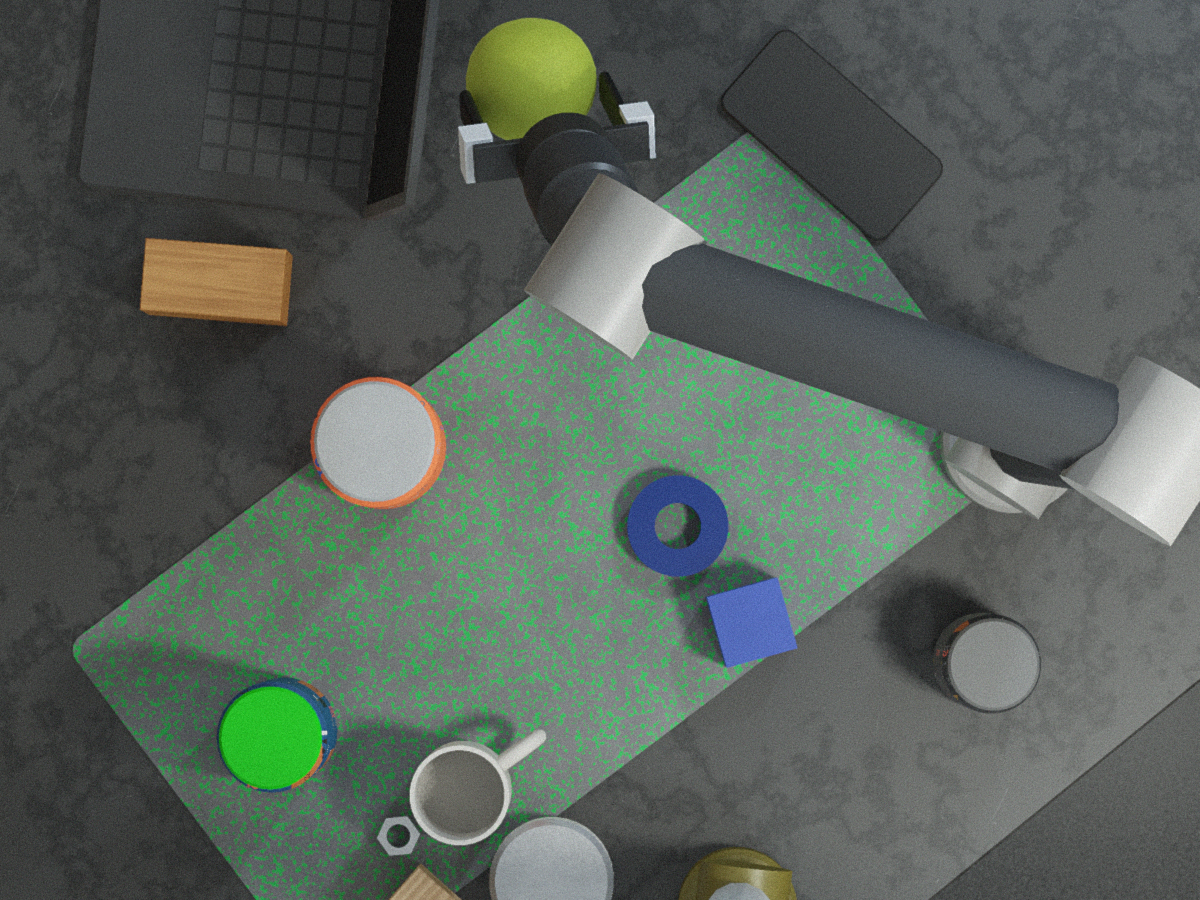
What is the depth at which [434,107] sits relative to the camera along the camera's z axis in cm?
322.3

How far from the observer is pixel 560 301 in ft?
8.731

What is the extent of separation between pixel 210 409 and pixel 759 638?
41.3cm

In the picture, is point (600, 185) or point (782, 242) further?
point (782, 242)

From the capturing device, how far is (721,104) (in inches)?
126.62

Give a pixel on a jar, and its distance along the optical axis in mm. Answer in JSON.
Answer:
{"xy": [276, 734], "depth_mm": 3065}

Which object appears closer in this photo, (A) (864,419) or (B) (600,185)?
(B) (600,185)

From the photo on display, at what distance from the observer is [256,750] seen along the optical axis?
3065 millimetres

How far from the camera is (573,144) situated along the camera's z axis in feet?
9.061

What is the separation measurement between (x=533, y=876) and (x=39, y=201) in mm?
578

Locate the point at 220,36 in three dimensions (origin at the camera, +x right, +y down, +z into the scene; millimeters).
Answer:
(-262, -286, 3212)

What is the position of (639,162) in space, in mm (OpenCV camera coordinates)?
(27, -199, 3222)

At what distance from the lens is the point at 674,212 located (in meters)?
3.219

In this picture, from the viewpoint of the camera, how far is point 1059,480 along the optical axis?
2.853m

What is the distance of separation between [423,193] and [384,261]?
0.178ft

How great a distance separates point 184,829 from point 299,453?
0.272 m

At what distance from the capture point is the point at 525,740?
10.299 ft
